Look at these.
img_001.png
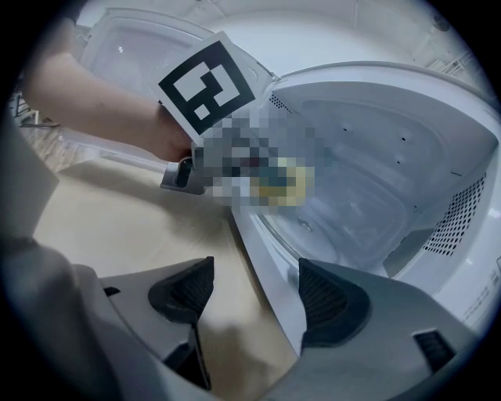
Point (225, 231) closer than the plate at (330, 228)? Yes
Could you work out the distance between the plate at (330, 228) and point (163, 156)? 14.7 inches
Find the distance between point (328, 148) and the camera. 11.1 inches
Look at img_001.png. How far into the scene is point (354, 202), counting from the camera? 10.0 inches
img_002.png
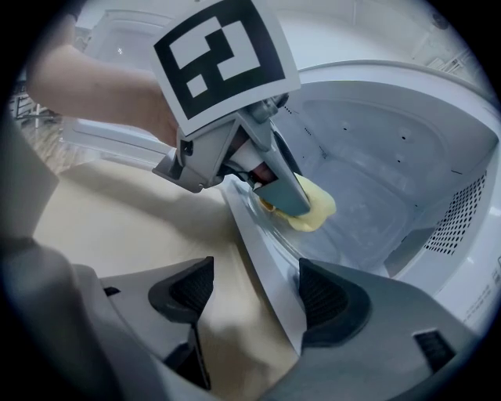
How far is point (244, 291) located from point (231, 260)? 1.6 inches
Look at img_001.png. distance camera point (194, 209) 6.9 inches
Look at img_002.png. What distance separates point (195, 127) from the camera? 2.8 inches
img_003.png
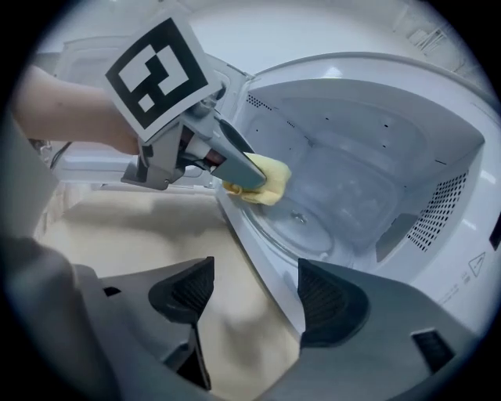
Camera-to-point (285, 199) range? 11.6 inches
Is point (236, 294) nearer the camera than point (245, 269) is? Yes
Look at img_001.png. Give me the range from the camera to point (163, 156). 4.6 inches
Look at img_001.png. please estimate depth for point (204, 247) 5.3 inches
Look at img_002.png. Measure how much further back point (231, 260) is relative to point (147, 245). 1.7 inches
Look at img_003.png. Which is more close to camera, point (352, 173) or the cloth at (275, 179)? The cloth at (275, 179)
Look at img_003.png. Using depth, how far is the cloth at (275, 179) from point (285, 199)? 5.6 inches
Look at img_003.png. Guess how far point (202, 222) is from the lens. 7.7 inches
